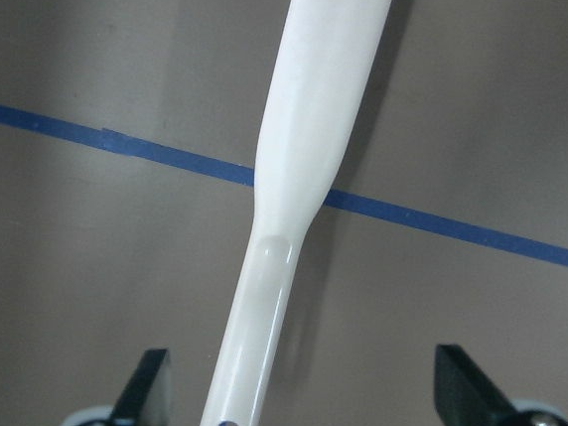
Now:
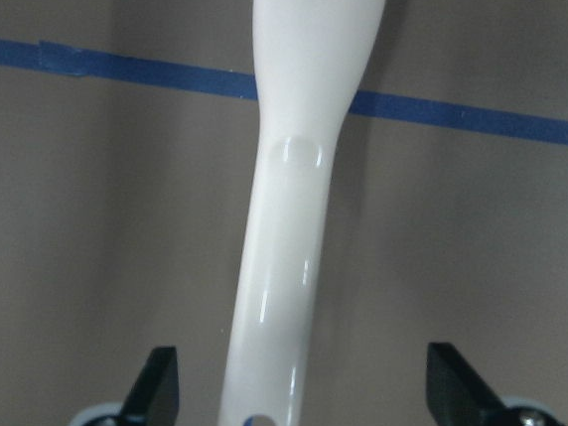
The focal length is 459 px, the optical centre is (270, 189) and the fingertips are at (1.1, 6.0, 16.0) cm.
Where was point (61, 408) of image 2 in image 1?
[59, 408]
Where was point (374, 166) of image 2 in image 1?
[338, 245]
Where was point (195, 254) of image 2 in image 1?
[196, 297]
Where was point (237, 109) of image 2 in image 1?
[241, 193]
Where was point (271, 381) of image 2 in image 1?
[240, 398]
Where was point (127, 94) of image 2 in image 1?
[161, 173]
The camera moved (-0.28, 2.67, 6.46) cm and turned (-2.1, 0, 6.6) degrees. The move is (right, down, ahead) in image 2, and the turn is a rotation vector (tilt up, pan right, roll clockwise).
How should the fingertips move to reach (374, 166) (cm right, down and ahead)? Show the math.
In image 1: (338, 245)
Lens distortion: small
Corrected for the turn = (338, 245) rotated by (2.1, 0, -6.6) degrees = (343, 220)
Parallax in y = 220 − 166 = 54 px
Pixels from centre = 220 − 189 = 31 px
Depth = (focal length × move down − pixels from centre × move ahead) ÷ parallax = (459 × 2.67 − 31 × 6.46) ÷ 54 = (1225.53 − 200.26) ÷ 54 = 1025.27 ÷ 54 = 19.0 cm
Right of the camera = (x − centre x) × depth ÷ focal length = (374 − 270) × 19.0 ÷ 459 = 4.3 cm
Down from the camera = (y − centre y) × depth ÷ focal length = (166 − 189) × 19.0 ÷ 459 = -1.0 cm
From the fingertips = (right, down, depth) − fingertips = (4.3, -1.0, 19.0) − (1.1, 6.0, 16.0) = (3.2, -7.0, 3.0) cm
Is that point where the fingertips would close? no
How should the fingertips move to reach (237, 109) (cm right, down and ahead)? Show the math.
In image 1: (241, 193)
Lens distortion: small
Corrected for the turn = (241, 193) rotated by (2.1, 0, -6.6) degrees = (241, 180)
Parallax in y = 180 − 109 = 71 px
Pixels from centre = 180 − 189 = -9 px
Depth = (focal length × move down − pixels from centre × move ahead) ÷ parallax = (459 × 2.67 − (-9) × 6.46) ÷ 71 = (1225.53 − (-58.14)) ÷ 71 = 1283.67 ÷ 71 = 18.1 cm
Right of the camera = (x − centre x) × depth ÷ focal length = (237 − 270) × 18.1 ÷ 459 = -1.3 cm
Down from the camera = (y − centre y) × depth ÷ focal length = (109 − 189) × 18.1 ÷ 459 = -3.2 cm
From the fingertips = (right, down, depth) − fingertips = (-1.3, -3.2, 18.1) − (1.1, 6.0, 16.0) = (-2.4, -9.2, 2.1) cm
Is that point where the fingertips would close? no
